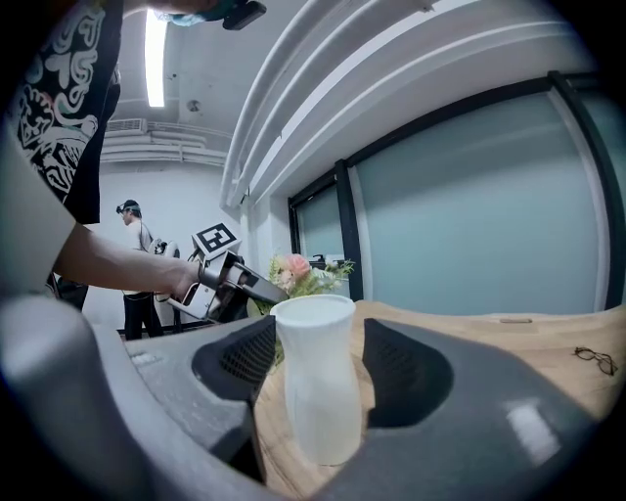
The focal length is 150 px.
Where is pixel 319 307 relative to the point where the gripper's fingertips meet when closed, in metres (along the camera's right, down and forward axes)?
(0.013, 0.011, 0.043)

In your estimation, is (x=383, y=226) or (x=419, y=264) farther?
(x=383, y=226)

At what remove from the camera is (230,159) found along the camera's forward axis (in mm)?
1225

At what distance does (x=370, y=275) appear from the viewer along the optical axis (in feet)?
3.674

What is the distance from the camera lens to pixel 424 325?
423 mm

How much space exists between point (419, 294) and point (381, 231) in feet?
1.656

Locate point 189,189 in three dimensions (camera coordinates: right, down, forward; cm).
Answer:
(-216.7, -100.9, 202.3)

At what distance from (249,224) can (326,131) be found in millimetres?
1852

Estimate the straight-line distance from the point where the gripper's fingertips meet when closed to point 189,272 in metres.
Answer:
0.213

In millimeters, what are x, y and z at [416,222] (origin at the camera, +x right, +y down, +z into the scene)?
(649, -158, 827)

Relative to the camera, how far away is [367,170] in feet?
3.560

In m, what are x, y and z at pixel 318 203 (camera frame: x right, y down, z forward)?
(0.047, -0.489, 1.588)

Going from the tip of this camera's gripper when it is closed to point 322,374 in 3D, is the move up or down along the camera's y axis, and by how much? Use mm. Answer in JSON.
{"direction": "down", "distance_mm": 57}

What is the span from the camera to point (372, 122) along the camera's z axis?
2.453 feet

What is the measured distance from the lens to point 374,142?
0.941 m

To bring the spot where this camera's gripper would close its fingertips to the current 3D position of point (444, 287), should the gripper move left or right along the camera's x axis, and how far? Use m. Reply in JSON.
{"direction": "right", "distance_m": 0.780}

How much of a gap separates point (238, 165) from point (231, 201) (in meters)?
0.703

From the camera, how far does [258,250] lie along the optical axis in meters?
2.260

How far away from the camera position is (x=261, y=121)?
1.793 meters

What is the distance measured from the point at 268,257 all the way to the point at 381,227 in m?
1.440

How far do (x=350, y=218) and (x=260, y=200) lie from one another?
1554 millimetres

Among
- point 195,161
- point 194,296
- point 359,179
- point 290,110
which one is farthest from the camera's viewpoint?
point 195,161

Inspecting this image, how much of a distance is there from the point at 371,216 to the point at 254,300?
3.513ft

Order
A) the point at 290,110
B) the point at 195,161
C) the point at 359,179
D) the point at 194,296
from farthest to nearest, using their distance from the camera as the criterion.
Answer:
the point at 195,161, the point at 359,179, the point at 290,110, the point at 194,296

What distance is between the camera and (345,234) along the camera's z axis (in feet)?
3.855

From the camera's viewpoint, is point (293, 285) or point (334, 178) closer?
point (293, 285)

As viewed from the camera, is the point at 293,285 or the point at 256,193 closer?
the point at 293,285
